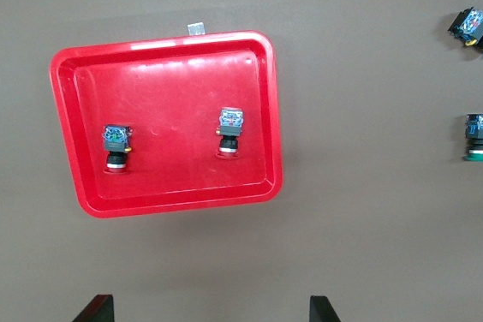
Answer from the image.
Robot, how far up or down in your own frame do you need to shift to line up with the red tray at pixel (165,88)?
a) up 6.7 inches
b) down 6.7 inches

a

Along the gripper's forward direction, how far do the fingertips have left to the red tray?
a) 14.6 inches
b) 5.2 inches
c) 3.1 inches
d) 8.7 inches

a

What lateral offset separates the red tray from the gripper's fingertips?
a) left 3.8 inches
b) right 3.8 inches

a

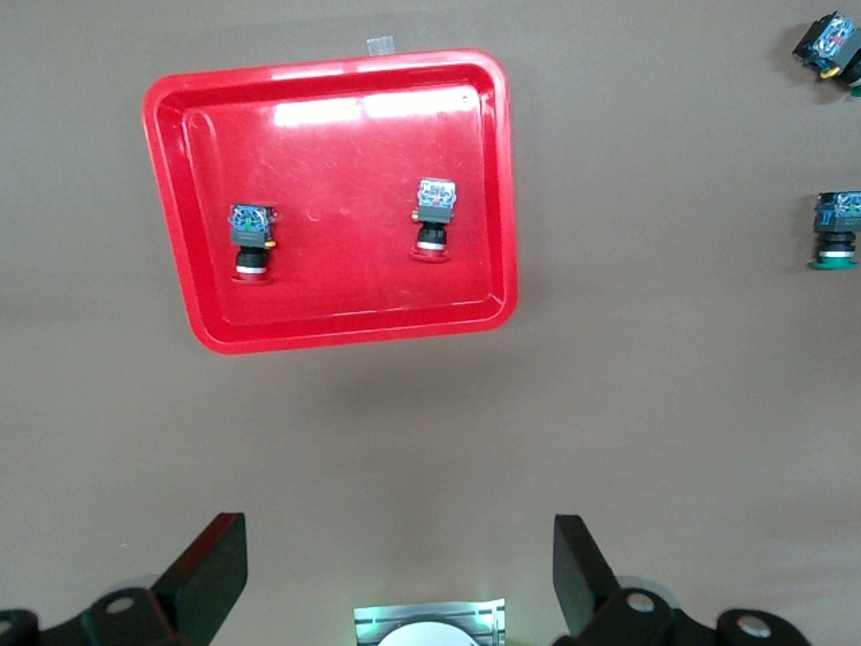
Robot, how far up or down in your own frame do you need to shift to line up with the red tray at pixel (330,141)?
a) down 8.4 inches
b) up 8.4 inches

b

Along the gripper's forward direction, how far do the fingertips have left to the red tray?
a) 14.1 inches
b) 25.8 inches

a

What lateral offset separates the red tray from the gripper's fingertips?
a) left 3.6 inches
b) right 3.6 inches

a

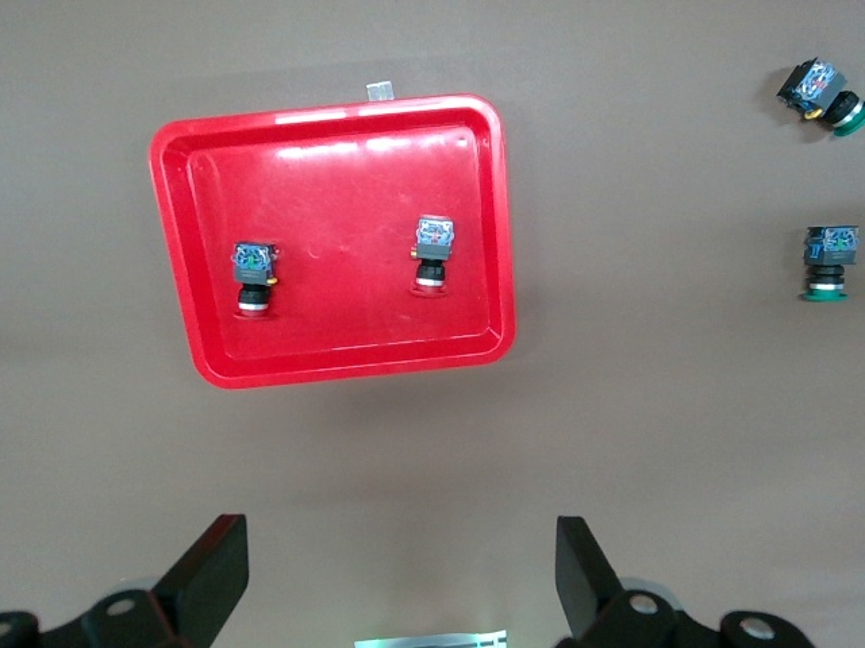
Robot, how far up or down in your own frame do you need to shift to line up with the red tray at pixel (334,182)?
a) down 6.9 inches
b) up 6.9 inches

b

Along the gripper's forward direction, how far do the fingertips have left to the red tray?
a) 14.6 inches
b) 26.2 inches

a

What lateral offset separates the red tray from the gripper's fingertips?
a) left 3.6 inches
b) right 3.6 inches

a

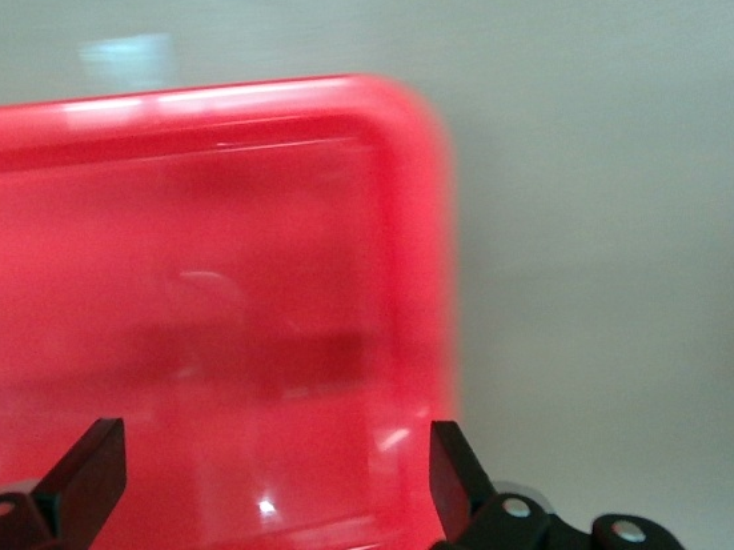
Robot, how far up or down in your own frame do you need to shift to line up with the red tray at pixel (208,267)?
a) up 1.8 inches
b) down 1.8 inches

a

Along the gripper's forward direction, how far do the fingertips have left to the red tray?
a) 0.7 inches
b) 2.2 inches
c) 1.2 inches

b

What lateral offset separates the red tray from the gripper's fingertips?
a) left 1.3 inches
b) right 1.3 inches

a

